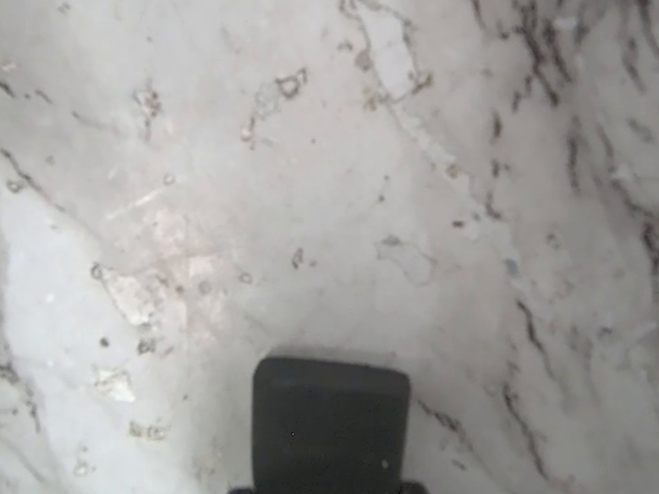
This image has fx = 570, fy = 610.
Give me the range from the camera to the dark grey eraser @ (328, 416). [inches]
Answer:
The distance from the camera to the dark grey eraser @ (328, 416) is 3.6 inches.
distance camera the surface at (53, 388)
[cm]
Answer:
The camera is separated from the surface at (53, 388) by 10.3 centimeters.
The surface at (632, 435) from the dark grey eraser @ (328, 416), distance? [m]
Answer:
The surface at (632, 435) and the dark grey eraser @ (328, 416) sit about 0.051 meters from each other.
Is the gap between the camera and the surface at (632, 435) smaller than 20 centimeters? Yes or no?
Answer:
yes
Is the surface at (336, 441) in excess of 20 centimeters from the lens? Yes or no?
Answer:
no
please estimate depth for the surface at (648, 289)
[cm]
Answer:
The depth of the surface at (648, 289) is 9.4 centimeters.
